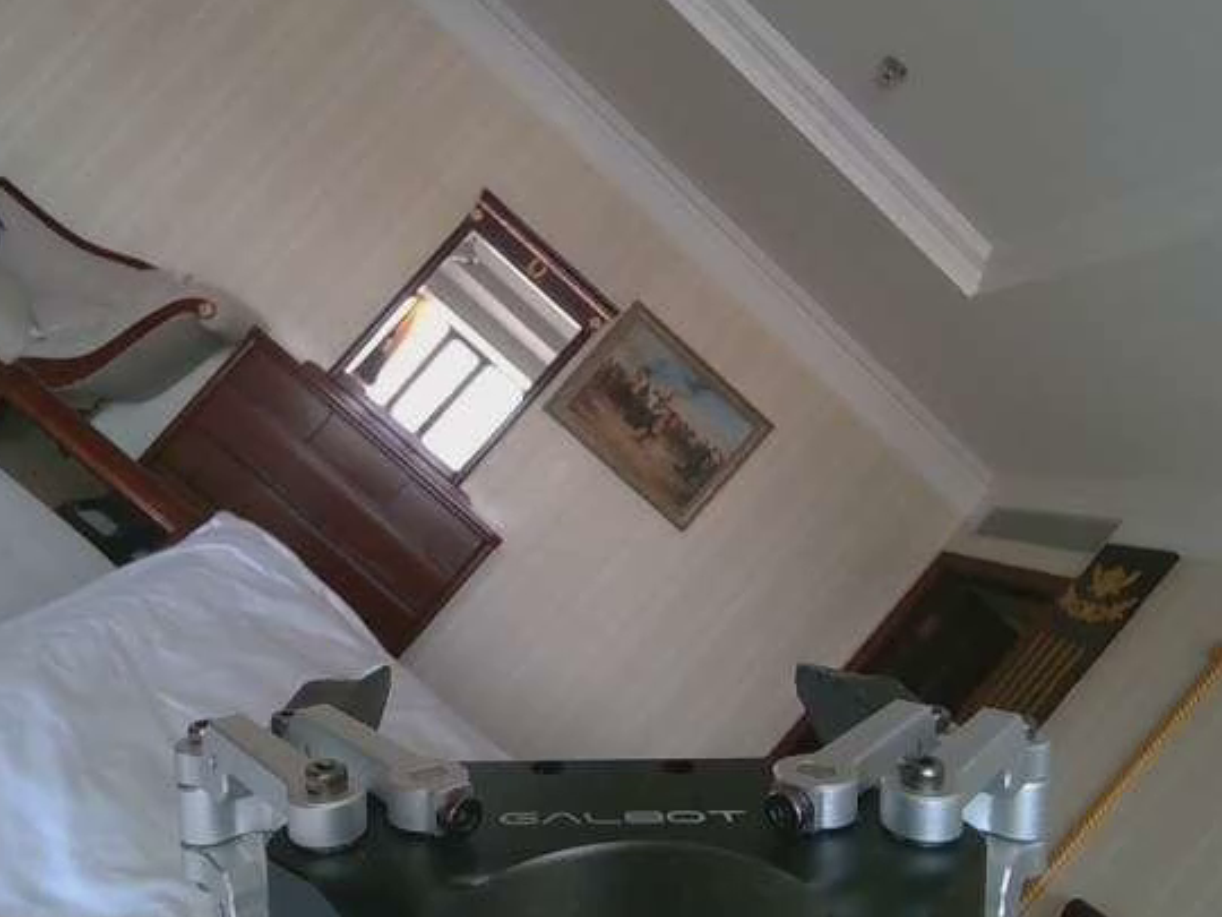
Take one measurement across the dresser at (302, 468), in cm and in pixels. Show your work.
Real size ≈ 114.0 cm
Edges: (201, 390), (458, 587)
Apparent size = √((458 - 201)² + (587 - 390)²) = 324 px
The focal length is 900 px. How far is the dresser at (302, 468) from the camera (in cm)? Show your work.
Depth = focal length · real size / apparent size = 900 · 114.0 / 324 = 316.7 cm
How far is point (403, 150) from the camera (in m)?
3.60
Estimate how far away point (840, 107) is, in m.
2.74
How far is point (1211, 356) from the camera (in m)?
2.37
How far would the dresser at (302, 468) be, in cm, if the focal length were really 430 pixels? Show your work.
Depth = focal length · real size / apparent size = 430 · 114.0 / 324 = 151.3 cm
